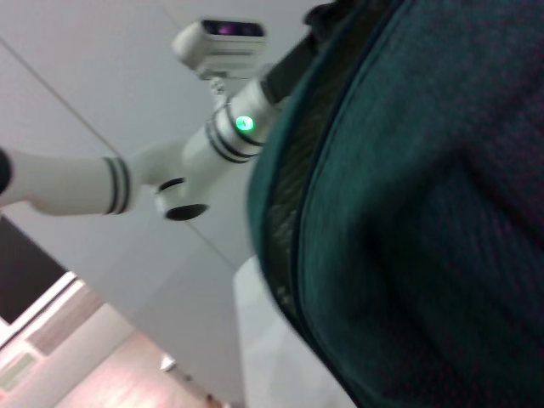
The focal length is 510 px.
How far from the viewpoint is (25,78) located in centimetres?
133.4

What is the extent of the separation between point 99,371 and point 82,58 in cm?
214.0

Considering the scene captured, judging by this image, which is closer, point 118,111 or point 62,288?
point 118,111

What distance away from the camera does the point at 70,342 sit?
360.9 centimetres

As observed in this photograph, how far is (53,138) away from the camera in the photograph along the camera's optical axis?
1383 millimetres

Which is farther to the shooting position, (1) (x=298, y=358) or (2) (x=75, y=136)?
(2) (x=75, y=136)

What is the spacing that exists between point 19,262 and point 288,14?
4.29 m

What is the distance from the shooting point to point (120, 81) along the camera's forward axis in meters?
1.33

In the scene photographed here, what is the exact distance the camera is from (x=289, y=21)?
1.27 m

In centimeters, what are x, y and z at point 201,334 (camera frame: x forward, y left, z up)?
(156.6, 23.3, -39.0)

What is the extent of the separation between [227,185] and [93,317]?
274.9 cm

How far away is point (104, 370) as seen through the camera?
2.89 metres

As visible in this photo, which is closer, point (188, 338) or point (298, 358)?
point (298, 358)

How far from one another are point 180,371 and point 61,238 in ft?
2.25

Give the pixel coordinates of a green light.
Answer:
[245,123]

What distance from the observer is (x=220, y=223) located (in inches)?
56.91

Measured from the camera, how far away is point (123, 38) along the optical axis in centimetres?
129.4

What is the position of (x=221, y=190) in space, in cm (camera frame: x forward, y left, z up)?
(141.5, 15.5, 4.2)
